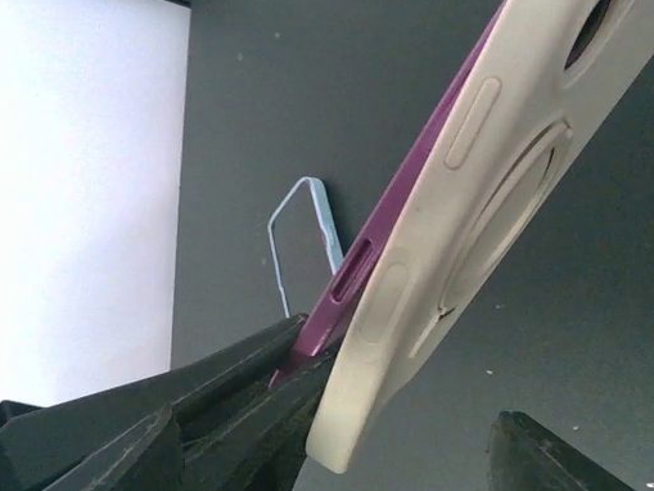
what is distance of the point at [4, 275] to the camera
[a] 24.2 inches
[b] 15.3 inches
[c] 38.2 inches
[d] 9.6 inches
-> [a] 24.2 inches
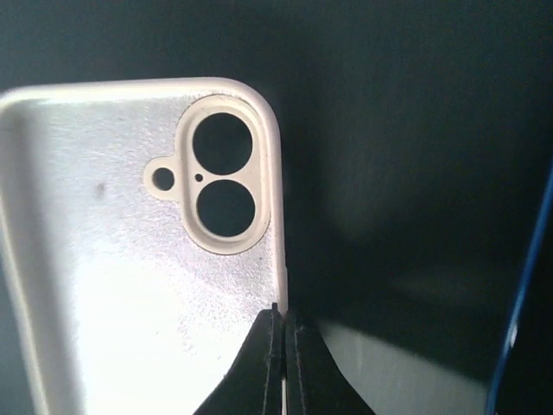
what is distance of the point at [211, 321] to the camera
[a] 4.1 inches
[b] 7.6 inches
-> [a] 4.1 inches
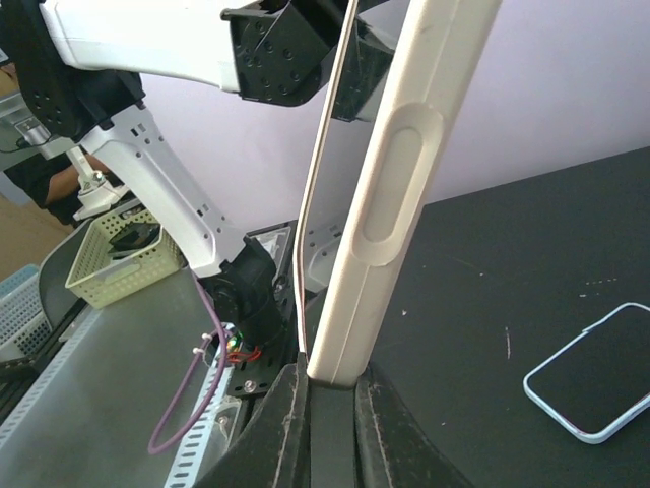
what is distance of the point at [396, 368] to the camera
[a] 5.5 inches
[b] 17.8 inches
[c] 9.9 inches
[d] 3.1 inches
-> [b] 17.8 inches
